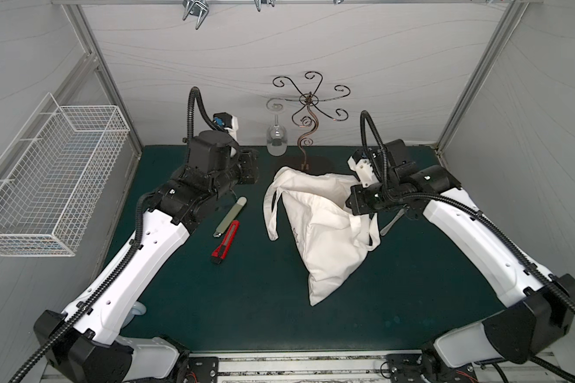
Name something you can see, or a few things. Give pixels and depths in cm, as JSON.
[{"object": "copper wire glass stand", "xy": [308, 113], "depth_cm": 95.6}, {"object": "clear wine glass", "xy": [275, 137], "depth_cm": 96.7}]
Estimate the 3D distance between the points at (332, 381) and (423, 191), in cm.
51.4
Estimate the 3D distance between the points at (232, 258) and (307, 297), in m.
0.26
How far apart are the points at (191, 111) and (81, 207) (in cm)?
32.5
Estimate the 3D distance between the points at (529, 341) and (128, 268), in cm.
54.2
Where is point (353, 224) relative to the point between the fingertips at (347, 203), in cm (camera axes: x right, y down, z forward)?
-0.2, 4.2, -7.6
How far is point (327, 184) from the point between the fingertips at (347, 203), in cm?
9.3
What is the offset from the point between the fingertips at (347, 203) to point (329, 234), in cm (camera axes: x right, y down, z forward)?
-3.8, 8.6, 4.5
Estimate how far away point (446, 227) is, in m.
0.52
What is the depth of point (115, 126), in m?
0.76
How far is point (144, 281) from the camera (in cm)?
44.9
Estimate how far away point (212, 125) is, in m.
0.60
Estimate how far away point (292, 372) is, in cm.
76.8
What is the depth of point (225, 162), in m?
0.53
